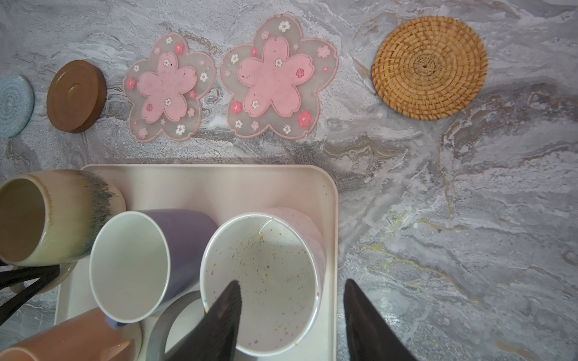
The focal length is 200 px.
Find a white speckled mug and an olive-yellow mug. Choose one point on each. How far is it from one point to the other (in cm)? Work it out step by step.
White speckled mug: pixel (265, 274), depth ≈ 22.4 cm
Olive-yellow mug: pixel (62, 219), depth ≈ 20.3 cm
Difference across the image ≈ 21.0 cm
Depth difference = 22.4 - 20.3 = 2.1 cm
Distance = sqrt(difference across the image^2 + depth difference^2) = sqrt(21.0^2 + 2.1^2) = 21.1 cm
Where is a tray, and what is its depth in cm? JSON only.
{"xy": [219, 170], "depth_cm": 25.6}
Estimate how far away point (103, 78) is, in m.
0.320
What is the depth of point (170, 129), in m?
0.284
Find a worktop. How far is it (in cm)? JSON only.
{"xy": [438, 203], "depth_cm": 20.5}
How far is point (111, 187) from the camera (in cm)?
27.1
